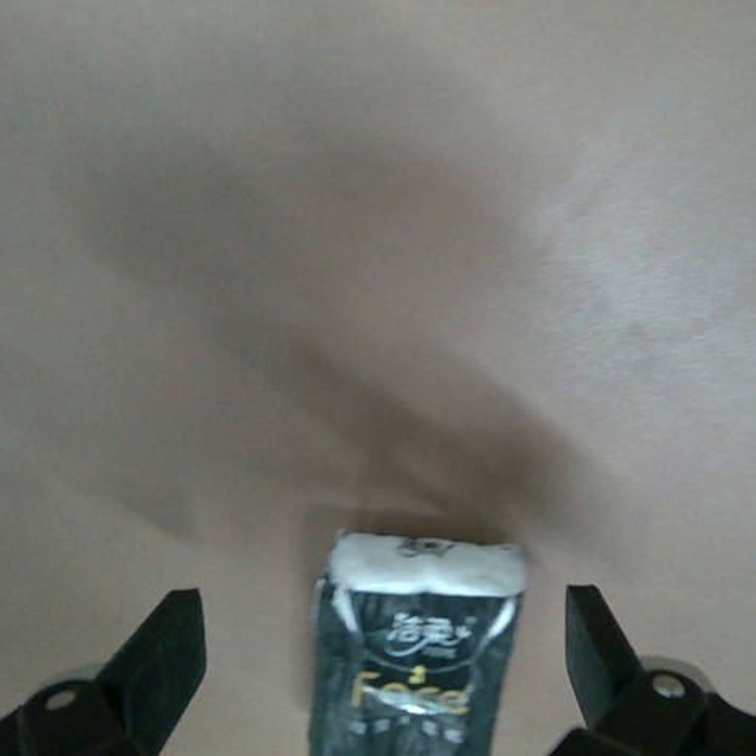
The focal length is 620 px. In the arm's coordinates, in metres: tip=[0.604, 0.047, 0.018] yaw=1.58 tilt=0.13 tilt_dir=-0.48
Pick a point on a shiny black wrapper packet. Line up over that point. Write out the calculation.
Shiny black wrapper packet: pixel (414, 647)
Where the gripper would land: (385, 599)
Error right in the picture ≈ 0.008 m
Error up in the picture ≈ -0.009 m
Picture right, in the arm's axes = (cos(yaw), sin(yaw)) = (cos(1.58), sin(1.58)) = (-0.009, 1.000)
Picture up, in the arm's axes = (-sin(yaw), cos(yaw)) = (-1.000, -0.009)
Move = error right · picture right + error up · picture up = 0.008 · (-0.009, 1.000) + (-0.009) · (-1.000, -0.009) = (0.009, 0.008) m
Goal = tip + move = (0.604, 0.047) + (0.009, 0.008) = (0.613, 0.055) m
Length of the move = √(0.009² + 0.008²) = 0.012 m
Lined up before moving (within 0.02 m)? 0.012 < 0.02, so yes
